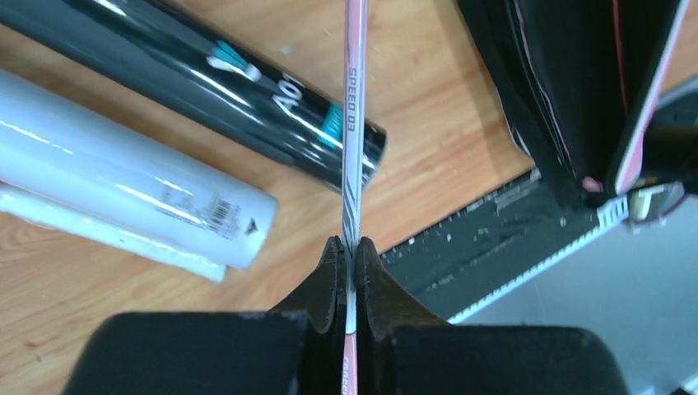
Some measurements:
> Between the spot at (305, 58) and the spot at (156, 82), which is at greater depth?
the spot at (305, 58)
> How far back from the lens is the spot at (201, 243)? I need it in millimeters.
approx. 251 millimetres
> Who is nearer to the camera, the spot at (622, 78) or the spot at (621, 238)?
the spot at (622, 78)
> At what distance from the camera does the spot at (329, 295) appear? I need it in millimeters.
approx. 86 millimetres
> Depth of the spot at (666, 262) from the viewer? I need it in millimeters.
approx. 506 millimetres
